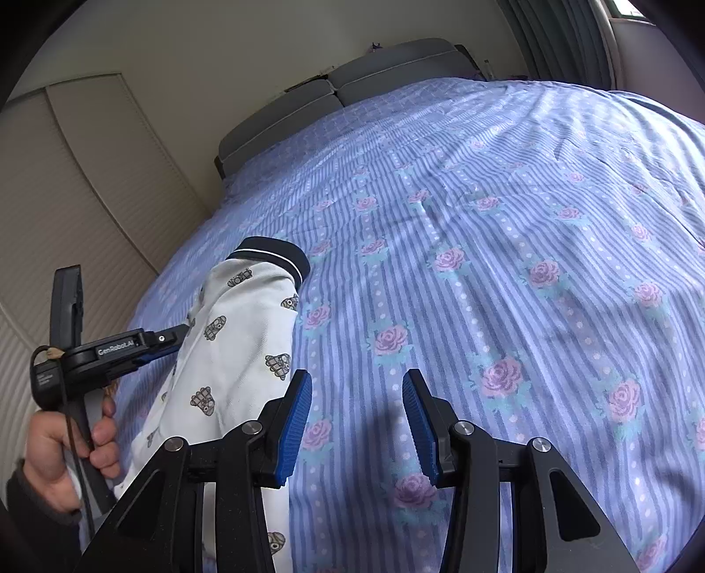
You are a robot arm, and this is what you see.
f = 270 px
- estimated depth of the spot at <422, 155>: 0.30 m.
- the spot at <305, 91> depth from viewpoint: 1.33 m.
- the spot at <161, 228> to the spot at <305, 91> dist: 1.31 m.
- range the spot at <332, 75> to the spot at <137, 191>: 1.49 m.
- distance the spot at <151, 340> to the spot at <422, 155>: 0.35 m.
